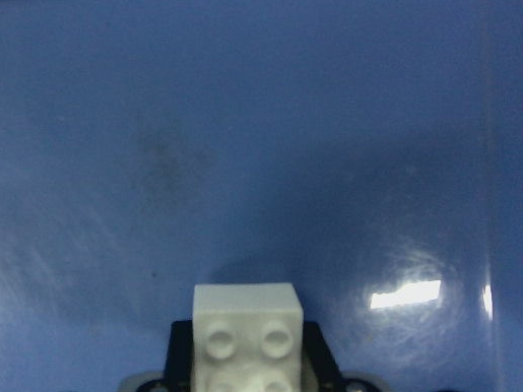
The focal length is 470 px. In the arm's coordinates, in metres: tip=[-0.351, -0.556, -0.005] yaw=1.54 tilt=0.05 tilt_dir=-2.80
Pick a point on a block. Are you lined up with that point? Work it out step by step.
Block: pixel (247, 325)
Spot straight below the gripper: (249, 346)
Error right in the picture ≈ -0.001 m
Error up in the picture ≈ 0.015 m
Picture right, in the arm's axes = (cos(yaw), sin(yaw)) = (cos(1.54), sin(1.54)) = (0.031, 1.000)
Picture up, in the arm's axes = (-sin(yaw), cos(yaw)) = (-1.000, 0.031)
Move = error right × picture right + error up × picture up = -0.001 × (0.031, 1.000) + 0.015 × (-1.000, 0.031) = (-0.015, -0.001) m
Target = tip + move = (-0.351, -0.556) + (-0.015, -0.001) = (-0.366, -0.557) m
Length of the move = √((-0.015)² + (-0.001)²) = 0.015 m
Lined up (within 0.02 m)? 0.015 < 0.02, so yes
